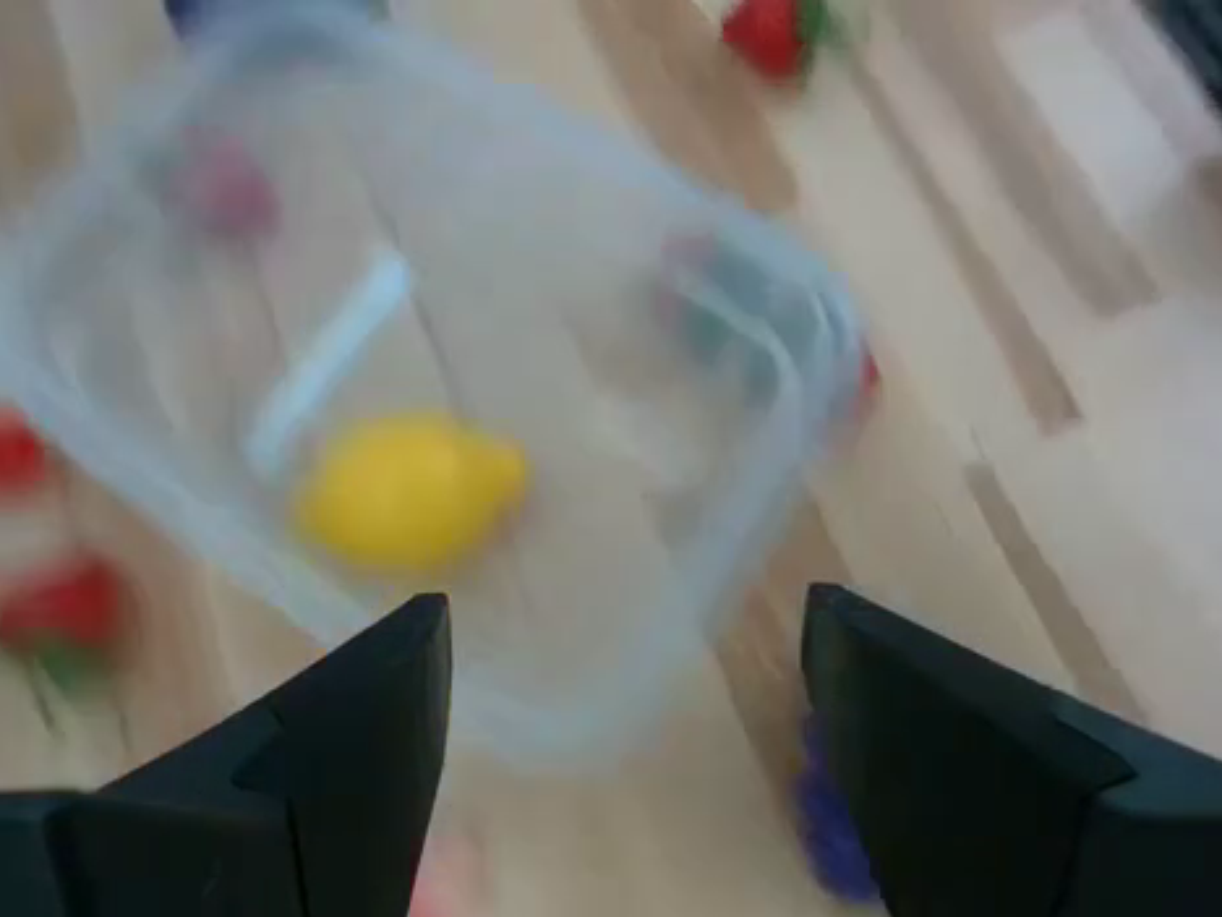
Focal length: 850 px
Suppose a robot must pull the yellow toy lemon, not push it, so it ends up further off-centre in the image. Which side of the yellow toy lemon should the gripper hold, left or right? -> left
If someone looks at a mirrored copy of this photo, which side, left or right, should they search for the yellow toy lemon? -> right
